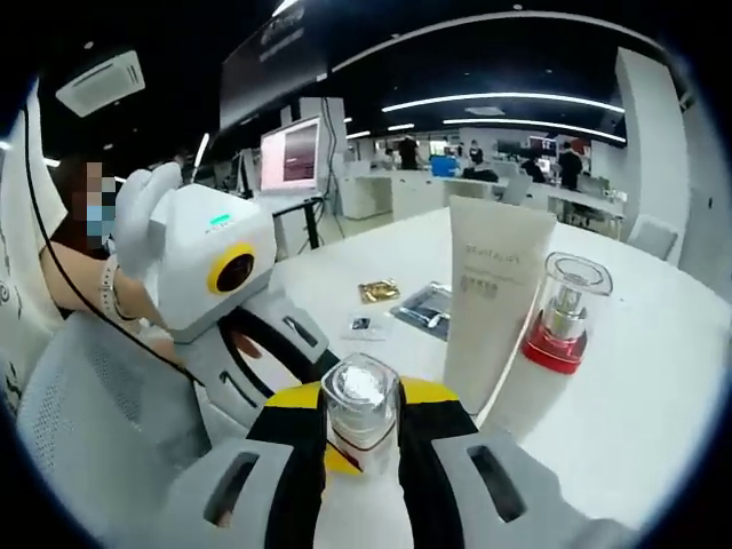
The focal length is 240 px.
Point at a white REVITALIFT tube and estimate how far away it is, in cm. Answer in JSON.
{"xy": [499, 239], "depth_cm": 10.9}
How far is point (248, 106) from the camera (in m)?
0.60
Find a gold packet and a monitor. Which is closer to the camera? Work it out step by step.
Gold packet: at (382, 291), depth: about 41.1 cm
Monitor: at (291, 145), depth: about 67.3 cm
Comparison: 41.1 < 67.3
Closer to the camera: gold packet
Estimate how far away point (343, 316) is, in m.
0.36
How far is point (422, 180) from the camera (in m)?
2.56
